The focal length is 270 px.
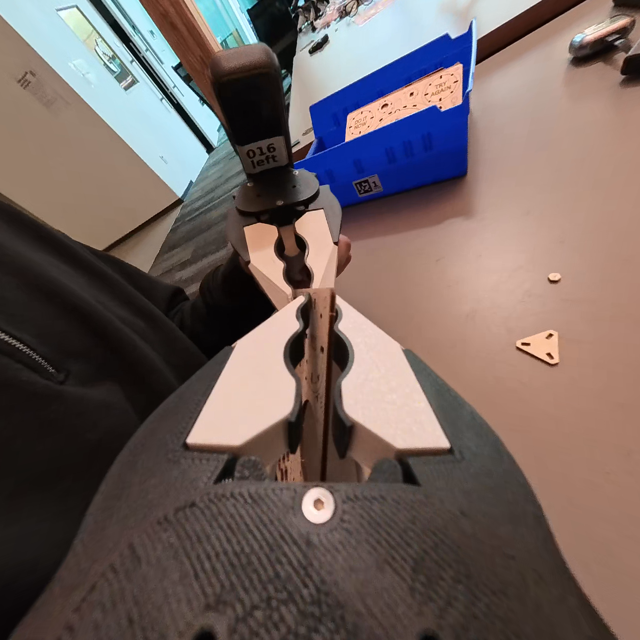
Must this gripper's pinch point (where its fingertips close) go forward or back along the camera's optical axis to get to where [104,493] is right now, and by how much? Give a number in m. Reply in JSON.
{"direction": "back", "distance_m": 0.098}

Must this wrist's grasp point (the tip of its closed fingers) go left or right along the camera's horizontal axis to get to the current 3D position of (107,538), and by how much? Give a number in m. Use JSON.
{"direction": "left", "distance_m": 0.039}

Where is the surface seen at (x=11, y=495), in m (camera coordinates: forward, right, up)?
(0.160, -0.184, -0.105)

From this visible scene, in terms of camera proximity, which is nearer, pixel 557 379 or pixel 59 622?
pixel 59 622

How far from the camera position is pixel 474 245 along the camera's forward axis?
299mm

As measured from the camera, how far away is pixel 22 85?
272.0 cm

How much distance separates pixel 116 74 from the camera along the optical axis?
342.6 centimetres

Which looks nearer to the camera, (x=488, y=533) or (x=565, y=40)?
(x=488, y=533)

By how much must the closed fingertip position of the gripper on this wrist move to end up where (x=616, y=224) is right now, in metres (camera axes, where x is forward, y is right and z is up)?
(0.087, 0.264, 0.071)

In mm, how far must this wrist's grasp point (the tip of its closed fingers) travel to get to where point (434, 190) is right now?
323

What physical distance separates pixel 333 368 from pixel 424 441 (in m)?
0.23

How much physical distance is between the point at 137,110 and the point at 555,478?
514.5cm

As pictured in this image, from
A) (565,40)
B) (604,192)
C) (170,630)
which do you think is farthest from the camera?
(565,40)

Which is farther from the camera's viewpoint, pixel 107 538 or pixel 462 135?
pixel 462 135

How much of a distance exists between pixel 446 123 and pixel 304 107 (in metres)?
0.65

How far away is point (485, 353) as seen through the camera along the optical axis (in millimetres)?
234

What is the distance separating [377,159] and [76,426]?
43.2 cm

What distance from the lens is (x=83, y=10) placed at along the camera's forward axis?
10.629 ft

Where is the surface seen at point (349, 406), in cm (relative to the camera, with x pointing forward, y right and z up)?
(7.4, 0.8, -2.4)

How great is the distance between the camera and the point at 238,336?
38.7cm

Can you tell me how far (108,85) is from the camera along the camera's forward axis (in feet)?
10.71

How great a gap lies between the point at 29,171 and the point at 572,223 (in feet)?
16.23

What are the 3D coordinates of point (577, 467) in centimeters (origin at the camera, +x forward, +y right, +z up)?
(17.2, 16.5, -9.5)

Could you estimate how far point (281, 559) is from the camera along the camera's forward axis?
0.04m

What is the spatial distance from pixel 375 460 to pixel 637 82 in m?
0.53

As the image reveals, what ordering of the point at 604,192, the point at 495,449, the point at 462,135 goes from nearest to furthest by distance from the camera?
1. the point at 495,449
2. the point at 604,192
3. the point at 462,135

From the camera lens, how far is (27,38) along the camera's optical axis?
2.58m
